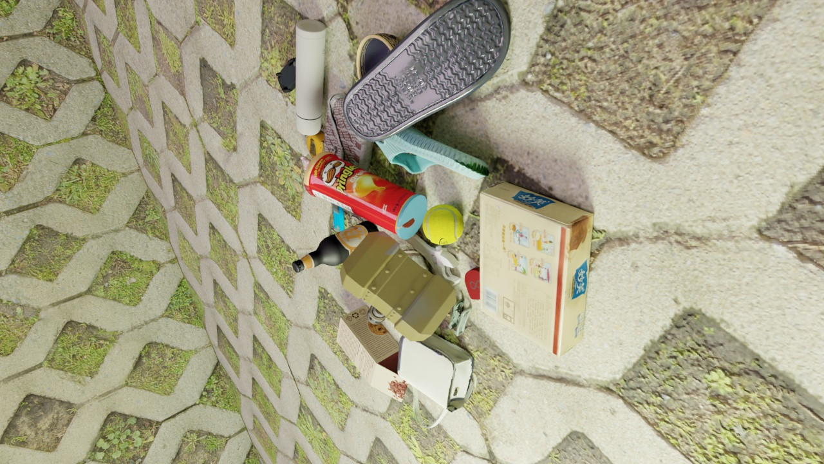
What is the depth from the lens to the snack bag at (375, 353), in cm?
131.1
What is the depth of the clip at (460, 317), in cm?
104.0
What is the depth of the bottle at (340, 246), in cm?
115.1
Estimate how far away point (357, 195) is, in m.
0.993
